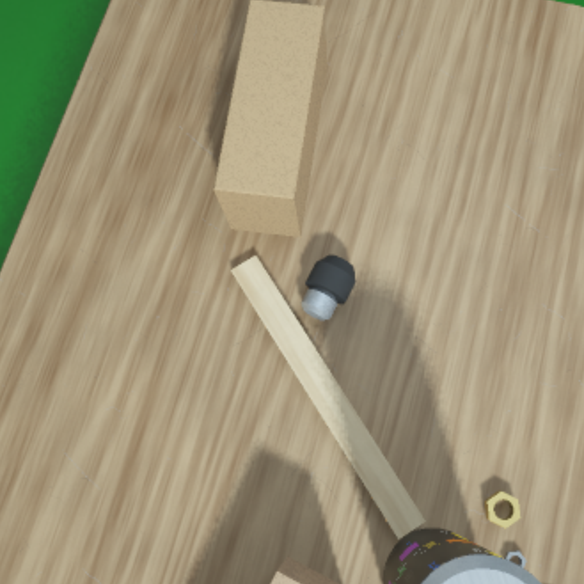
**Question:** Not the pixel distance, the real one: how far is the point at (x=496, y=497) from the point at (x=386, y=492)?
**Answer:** approx. 5.7 centimeters

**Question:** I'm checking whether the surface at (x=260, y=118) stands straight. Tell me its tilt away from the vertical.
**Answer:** approx. 90°

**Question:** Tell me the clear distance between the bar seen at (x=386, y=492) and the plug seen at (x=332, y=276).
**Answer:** approx. 0.6 centimeters

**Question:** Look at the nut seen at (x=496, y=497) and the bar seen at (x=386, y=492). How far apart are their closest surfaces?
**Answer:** approx. 3.3 centimeters

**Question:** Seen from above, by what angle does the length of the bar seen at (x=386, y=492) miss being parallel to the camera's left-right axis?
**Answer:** approx. 59°

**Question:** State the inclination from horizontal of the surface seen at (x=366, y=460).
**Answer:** approx. 1°

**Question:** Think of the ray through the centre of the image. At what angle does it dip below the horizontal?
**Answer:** approx. 74°

